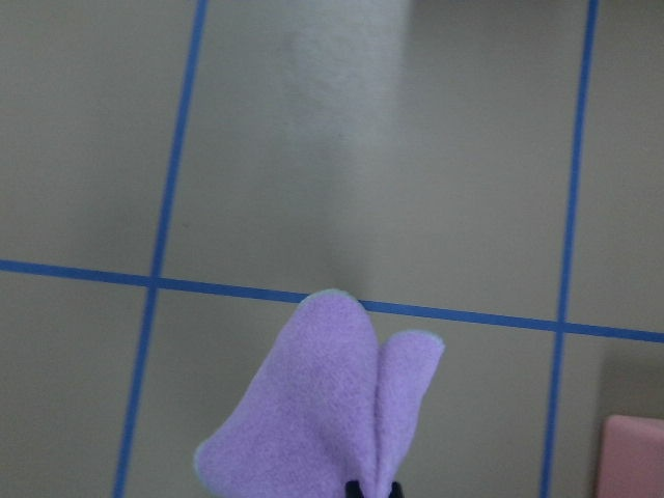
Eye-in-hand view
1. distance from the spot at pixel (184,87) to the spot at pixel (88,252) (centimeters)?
About 18.1 cm, straight-line.
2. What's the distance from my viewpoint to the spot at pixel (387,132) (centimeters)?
It's roughly 47.7 cm from the lens.
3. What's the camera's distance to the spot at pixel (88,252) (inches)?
17.7 in or so.
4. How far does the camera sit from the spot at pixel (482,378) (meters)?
Maybe 0.472 m.
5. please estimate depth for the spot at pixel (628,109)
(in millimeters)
It's roughly 494 mm from the lens.
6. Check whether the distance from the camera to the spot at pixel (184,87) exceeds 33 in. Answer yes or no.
No.
